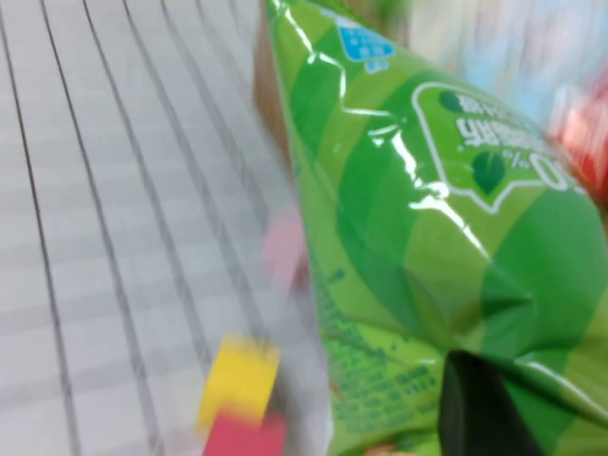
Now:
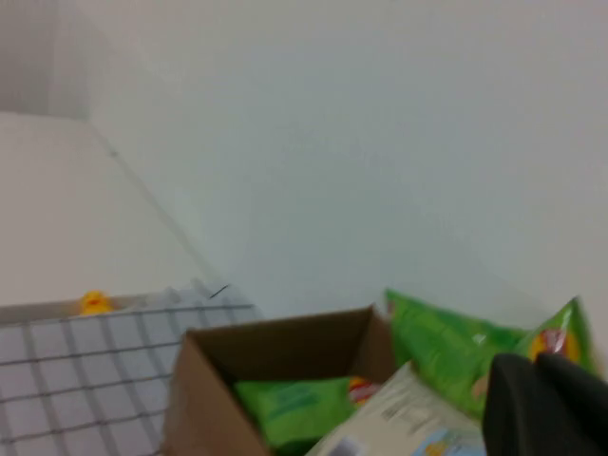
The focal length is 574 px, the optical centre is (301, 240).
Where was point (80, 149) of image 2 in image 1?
out of view
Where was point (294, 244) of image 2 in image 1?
out of view
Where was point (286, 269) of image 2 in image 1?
out of view
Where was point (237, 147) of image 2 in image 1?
out of view
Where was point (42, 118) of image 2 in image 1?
out of view
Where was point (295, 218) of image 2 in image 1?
out of view
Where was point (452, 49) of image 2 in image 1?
out of view
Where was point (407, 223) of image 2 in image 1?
out of view
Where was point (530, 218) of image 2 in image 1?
out of view
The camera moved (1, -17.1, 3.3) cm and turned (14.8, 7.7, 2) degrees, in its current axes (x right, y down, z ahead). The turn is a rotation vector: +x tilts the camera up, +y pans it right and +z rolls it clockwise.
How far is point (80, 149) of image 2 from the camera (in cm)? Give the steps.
Match in image 1: out of view, so can't triangulate
Depth by eye ≈ 102.0 cm
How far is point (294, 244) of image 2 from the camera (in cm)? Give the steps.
Match in image 1: out of view, so can't triangulate
Depth by eye ≈ 65.6 cm
